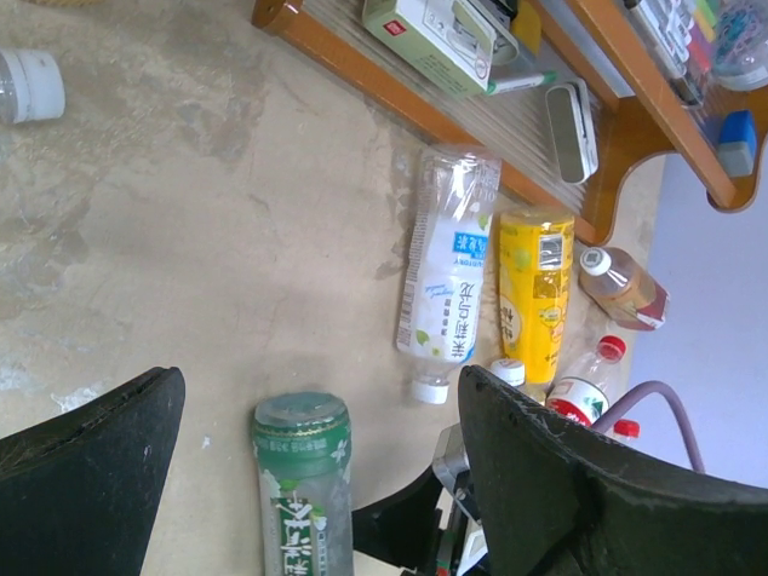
By how much, and which way, is the yellow bottle at <536, 230> off to the side of the gripper?
(1) 18.3 centimeters to the left (2) 18.3 centimeters to the right
=> (2) 18.3 centimeters to the right
For the next grasp on the white cap at <36, 76>, shift left or shift right?
(1) right (2) left
=> (2) left
Ignoring left-right and up-down, how far ahead of the fingers along the gripper's axis is the yellow bottle at <536, 230>?
(1) 17.6 centimeters (2) 11.1 centimeters (3) 7.0 centimeters (4) 27.9 centimeters
=> (4) 27.9 centimeters
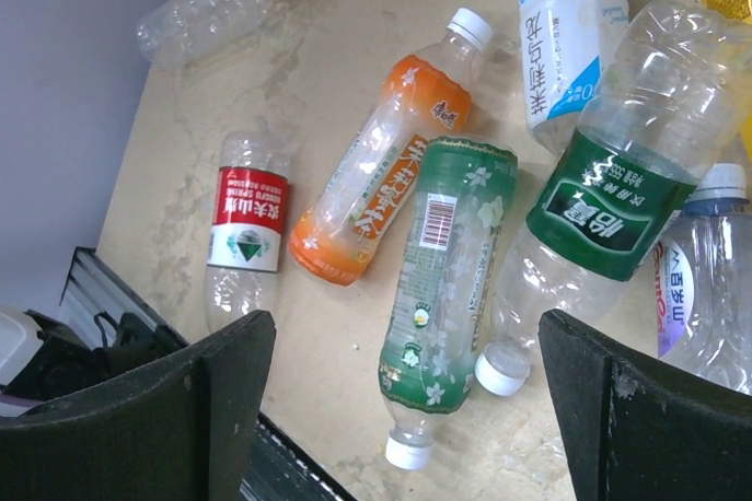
By how much, and which way, is the green flowered bottle at <467, 177> off to the side of the gripper?
(1) 3.7 centimeters to the right (2) 3.7 centimeters to the left
=> (1) 3.7 centimeters to the right
Ignoring left-right and up-down, how far ahead of the fingers along the gripper's axis is the green flowered bottle at <467, 177>?
(1) 14.3 centimeters (2) 27.1 centimeters (3) 51.5 centimeters
=> (1) 14.3 centimeters
